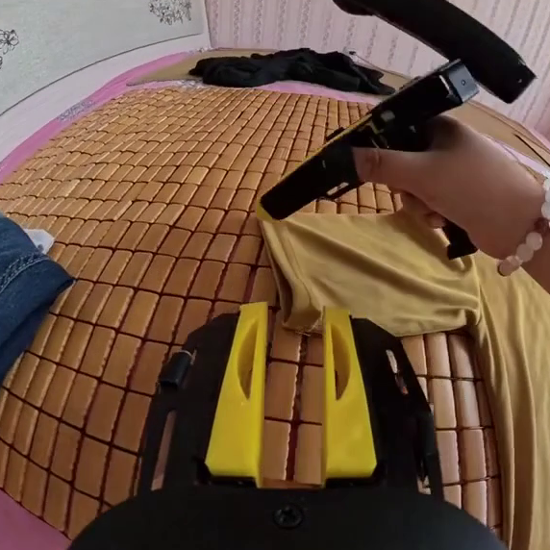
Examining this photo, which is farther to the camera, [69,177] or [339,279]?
[69,177]

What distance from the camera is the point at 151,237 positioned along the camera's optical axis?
0.28 meters

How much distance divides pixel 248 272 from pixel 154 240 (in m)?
0.11

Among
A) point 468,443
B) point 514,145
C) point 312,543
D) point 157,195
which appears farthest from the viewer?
point 514,145

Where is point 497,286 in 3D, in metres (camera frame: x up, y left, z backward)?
(-0.006, -0.260, -0.249)

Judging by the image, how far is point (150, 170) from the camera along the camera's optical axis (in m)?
0.37

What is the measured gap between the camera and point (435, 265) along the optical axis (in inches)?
9.89

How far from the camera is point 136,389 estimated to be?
0.18m

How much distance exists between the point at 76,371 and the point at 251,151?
378 millimetres

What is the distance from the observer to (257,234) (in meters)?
0.28

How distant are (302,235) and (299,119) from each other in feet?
1.27

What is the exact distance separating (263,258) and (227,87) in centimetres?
71.6

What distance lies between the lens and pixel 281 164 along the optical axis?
38.3 cm

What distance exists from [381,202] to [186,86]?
77.1 centimetres

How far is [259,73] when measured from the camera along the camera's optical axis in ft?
2.39

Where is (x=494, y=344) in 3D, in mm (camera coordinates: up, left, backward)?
(-62, -211, -199)

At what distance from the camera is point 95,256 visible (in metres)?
0.26

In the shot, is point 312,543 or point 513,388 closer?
point 312,543

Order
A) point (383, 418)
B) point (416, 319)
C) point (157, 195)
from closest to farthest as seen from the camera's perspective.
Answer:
point (383, 418) → point (416, 319) → point (157, 195)

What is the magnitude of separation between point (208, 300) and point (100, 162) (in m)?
0.37

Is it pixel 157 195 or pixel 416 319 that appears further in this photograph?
pixel 157 195

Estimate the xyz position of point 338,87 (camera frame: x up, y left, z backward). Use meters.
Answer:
(0.628, -0.197, -0.770)

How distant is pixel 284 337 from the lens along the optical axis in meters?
0.21
